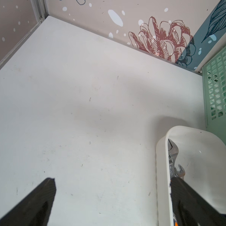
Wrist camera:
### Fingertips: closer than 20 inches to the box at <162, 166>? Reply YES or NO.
YES

